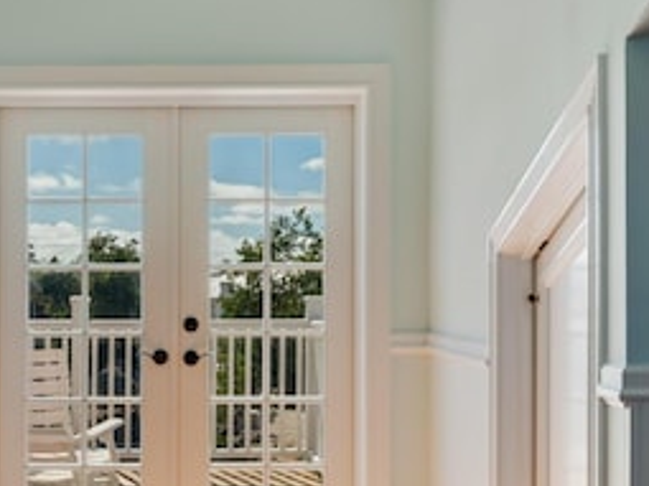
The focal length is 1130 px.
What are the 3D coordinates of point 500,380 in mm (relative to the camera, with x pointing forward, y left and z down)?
(3333, -500, 399)

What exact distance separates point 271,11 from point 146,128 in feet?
2.12

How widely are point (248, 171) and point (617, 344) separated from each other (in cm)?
225

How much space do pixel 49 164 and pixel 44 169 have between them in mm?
28

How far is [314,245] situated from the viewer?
448cm

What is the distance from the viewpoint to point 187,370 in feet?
14.3

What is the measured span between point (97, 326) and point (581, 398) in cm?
204

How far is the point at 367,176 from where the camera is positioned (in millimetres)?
4320

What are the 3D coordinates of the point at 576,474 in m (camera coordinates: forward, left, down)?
(3.00, -0.65, 0.60)

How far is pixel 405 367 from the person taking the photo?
4269mm

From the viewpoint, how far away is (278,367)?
14.5 feet

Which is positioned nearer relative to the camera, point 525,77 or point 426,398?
point 525,77

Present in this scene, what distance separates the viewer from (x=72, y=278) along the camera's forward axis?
4331mm

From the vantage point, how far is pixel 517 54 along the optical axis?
129 inches

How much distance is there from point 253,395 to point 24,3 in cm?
172

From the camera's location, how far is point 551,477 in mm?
3205

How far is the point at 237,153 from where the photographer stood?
4443 millimetres

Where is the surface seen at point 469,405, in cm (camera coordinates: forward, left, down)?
(371, -46, 53)

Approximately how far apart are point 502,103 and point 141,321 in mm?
1694

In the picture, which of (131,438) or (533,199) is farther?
(131,438)

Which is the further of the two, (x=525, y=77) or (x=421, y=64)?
(x=421, y=64)
